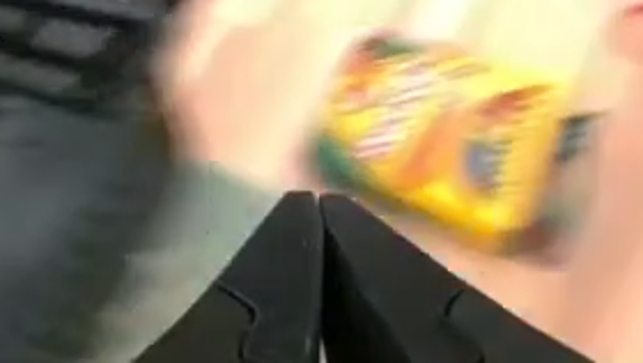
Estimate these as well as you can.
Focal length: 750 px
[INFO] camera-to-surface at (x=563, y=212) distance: 331 mm
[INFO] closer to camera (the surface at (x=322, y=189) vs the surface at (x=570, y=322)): the surface at (x=570, y=322)
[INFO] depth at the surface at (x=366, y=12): 397 mm
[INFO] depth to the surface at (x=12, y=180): 239 mm
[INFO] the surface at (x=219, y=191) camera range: 376 mm
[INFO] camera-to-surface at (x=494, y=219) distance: 311 mm
